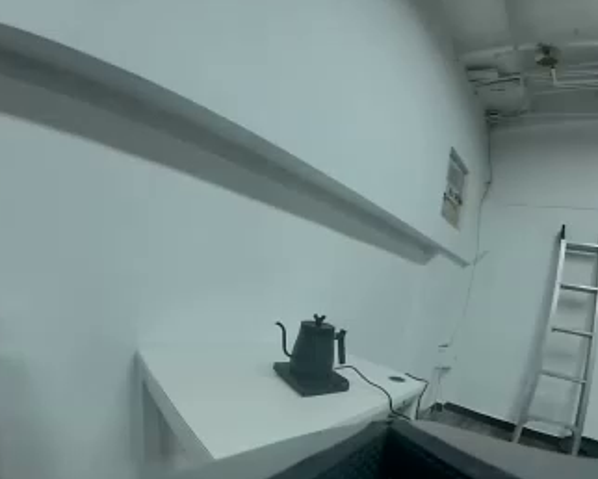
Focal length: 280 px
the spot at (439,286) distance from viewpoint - 2.04 m
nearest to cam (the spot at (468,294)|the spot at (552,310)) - The spot at (552,310)
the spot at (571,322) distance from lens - 1.53 m
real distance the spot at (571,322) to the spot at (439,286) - 1.23 m
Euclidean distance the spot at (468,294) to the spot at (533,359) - 0.86 m
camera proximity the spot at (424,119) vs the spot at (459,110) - The spot at (424,119)
